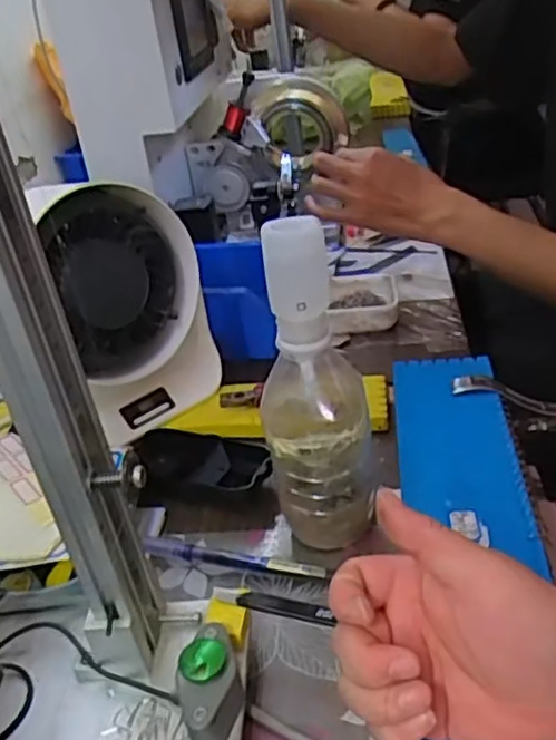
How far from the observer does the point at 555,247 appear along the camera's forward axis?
0.64 m

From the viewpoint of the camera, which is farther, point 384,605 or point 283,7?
point 283,7

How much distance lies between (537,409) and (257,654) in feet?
0.99

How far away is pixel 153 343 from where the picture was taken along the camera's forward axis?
1.967ft

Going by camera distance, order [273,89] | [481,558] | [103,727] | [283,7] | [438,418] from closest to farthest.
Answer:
[481,558]
[103,727]
[438,418]
[273,89]
[283,7]

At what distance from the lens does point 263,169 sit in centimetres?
83.4

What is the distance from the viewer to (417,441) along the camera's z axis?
0.52m

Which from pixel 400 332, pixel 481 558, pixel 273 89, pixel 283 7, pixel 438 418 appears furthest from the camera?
pixel 283 7

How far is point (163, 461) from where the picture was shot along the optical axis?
0.57m

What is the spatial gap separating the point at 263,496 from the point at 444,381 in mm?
175

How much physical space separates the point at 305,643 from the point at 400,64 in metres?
0.89

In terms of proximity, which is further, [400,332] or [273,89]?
[273,89]

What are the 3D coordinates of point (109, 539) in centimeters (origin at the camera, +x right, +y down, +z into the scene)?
(-8.1, 8.2, 35.5)

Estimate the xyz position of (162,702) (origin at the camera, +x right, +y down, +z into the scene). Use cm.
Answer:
(-5.9, 17.2, 37.7)

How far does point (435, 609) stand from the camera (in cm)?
32.0

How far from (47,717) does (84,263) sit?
308 millimetres

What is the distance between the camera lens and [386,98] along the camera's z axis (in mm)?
1446

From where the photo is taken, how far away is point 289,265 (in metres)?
0.39

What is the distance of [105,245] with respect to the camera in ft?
1.83

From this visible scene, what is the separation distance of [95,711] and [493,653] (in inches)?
8.28

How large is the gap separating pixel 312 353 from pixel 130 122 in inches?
16.76

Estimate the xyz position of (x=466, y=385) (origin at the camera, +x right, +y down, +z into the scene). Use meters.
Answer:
(0.150, 0.012, 0.572)

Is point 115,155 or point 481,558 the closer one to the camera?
point 481,558
